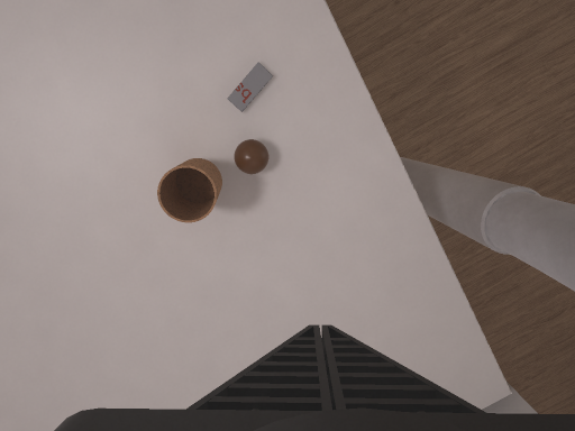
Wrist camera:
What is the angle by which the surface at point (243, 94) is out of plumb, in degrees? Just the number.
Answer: 90
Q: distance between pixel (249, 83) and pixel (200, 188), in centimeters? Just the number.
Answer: 13.4
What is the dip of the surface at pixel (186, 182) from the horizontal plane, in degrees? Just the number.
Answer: 0
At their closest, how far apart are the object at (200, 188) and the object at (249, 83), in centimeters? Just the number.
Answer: 6.9
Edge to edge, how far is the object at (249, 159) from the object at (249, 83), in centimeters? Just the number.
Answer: 3.2
